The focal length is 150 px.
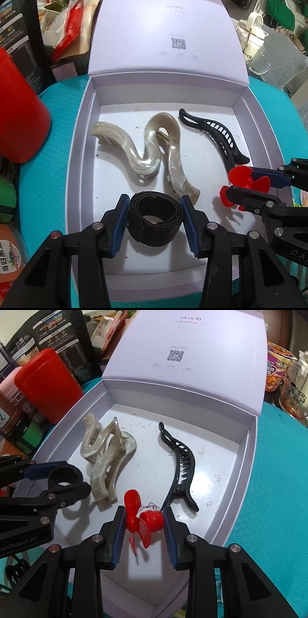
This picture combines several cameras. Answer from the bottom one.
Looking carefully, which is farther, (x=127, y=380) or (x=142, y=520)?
(x=127, y=380)

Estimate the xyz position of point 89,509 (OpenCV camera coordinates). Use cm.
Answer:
(-7.8, 5.5, 15.8)

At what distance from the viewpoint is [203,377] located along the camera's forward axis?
134mm

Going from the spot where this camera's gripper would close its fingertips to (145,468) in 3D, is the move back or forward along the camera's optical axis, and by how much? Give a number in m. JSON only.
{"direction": "forward", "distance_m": 0.045}

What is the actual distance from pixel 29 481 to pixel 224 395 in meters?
0.26

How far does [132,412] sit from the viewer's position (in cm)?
21.6

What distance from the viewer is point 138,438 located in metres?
0.19

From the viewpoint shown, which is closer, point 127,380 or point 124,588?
point 124,588

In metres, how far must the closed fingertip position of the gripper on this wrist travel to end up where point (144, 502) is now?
0.03

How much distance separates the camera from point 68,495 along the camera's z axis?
110 millimetres

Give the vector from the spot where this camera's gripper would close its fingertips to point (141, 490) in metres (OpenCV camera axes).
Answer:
(-0.007, -0.014, 0.033)

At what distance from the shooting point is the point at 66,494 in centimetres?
11.0

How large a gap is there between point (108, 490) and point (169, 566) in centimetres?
10.3

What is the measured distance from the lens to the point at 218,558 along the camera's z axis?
61mm

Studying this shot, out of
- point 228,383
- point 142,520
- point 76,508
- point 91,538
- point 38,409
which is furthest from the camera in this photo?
point 38,409

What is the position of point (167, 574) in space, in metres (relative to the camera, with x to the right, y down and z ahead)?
(0.016, 0.110, 0.115)

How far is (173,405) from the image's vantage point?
0.17 m

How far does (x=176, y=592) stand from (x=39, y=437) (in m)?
0.36

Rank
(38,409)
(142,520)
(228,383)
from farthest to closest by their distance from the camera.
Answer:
(38,409), (228,383), (142,520)

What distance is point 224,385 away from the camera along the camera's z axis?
0.414ft

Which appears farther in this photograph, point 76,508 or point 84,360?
point 84,360

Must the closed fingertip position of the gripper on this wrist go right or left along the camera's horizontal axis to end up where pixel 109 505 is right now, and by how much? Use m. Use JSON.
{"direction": "left", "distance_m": 0.044}

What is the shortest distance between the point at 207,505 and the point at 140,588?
0.11 m

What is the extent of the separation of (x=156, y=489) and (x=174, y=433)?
0.08m

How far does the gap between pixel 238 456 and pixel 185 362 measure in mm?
126

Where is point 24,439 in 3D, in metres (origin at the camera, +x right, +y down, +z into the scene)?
(-0.260, -0.055, 0.207)

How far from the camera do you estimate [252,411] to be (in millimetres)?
118
